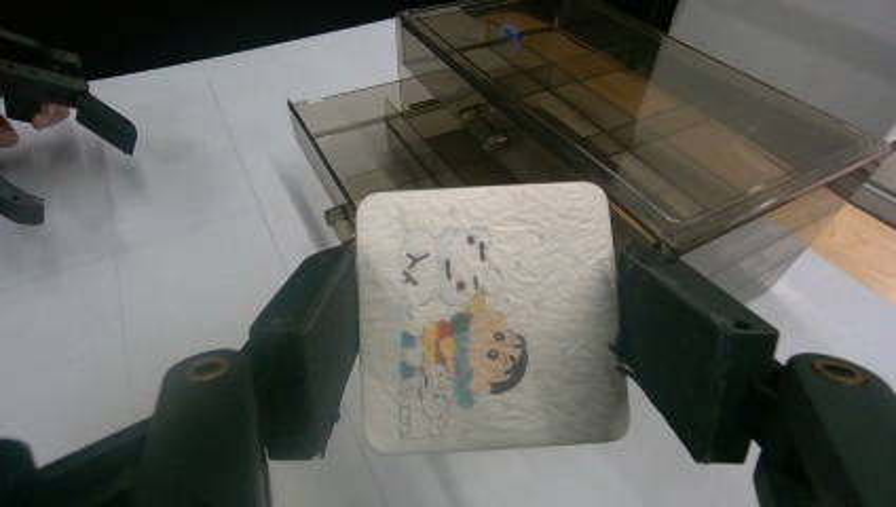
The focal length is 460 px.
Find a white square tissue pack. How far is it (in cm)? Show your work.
Location: (487, 258)
Edges: (483, 189), (498, 446)
Size in pixels = √((498 - 483)² + (446 - 189)²) = 257 px
Physical size ≈ 4.9 cm
Distance from the camera = focal length · physical size / size in pixels = 460 · 4.9 / 257 = 8.8 cm
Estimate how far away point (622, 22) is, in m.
0.287
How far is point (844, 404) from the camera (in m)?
0.055
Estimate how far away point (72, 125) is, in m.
0.379
